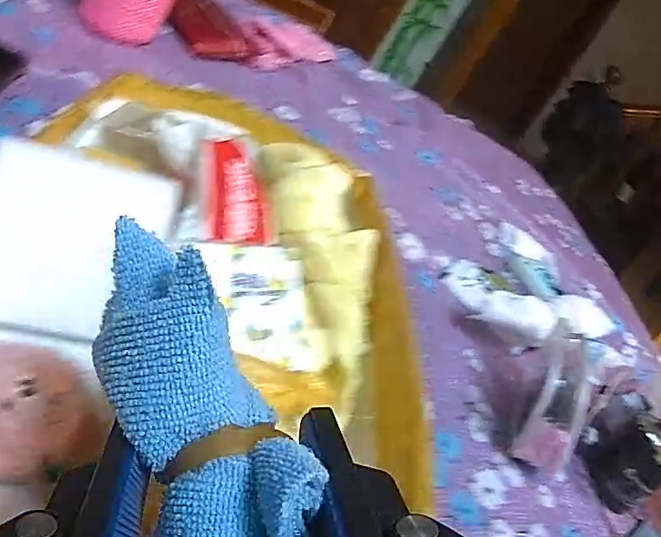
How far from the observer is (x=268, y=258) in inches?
8.76

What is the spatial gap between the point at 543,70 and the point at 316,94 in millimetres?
4668

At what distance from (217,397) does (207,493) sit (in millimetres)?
20

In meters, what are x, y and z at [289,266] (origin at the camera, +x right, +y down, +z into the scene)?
(-0.017, -0.001, 0.230)

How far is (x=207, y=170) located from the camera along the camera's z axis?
0.256 m

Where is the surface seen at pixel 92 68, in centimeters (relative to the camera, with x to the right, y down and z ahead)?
(-17.2, -15.2, 37.0)

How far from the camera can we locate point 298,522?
0.287 ft

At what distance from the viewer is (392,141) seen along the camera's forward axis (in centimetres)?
61.5

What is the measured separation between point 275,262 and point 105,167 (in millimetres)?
77

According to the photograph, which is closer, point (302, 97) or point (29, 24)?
point (29, 24)

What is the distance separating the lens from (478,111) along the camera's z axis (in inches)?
185.32

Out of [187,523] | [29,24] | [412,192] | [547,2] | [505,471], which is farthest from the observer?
[547,2]

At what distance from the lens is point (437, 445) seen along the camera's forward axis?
0.281m

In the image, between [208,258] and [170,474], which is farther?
[208,258]

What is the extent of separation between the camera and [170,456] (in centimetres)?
9.7

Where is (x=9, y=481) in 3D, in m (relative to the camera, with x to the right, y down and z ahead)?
(-0.092, 0.063, 0.135)

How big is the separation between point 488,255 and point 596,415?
0.205 metres

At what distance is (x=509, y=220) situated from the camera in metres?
0.646

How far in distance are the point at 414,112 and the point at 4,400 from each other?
0.696 meters

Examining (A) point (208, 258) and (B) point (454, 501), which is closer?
(A) point (208, 258)

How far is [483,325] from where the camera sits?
41.1cm

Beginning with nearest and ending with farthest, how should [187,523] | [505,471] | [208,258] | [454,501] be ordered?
[187,523] → [208,258] → [454,501] → [505,471]

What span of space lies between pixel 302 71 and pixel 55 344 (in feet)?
1.641
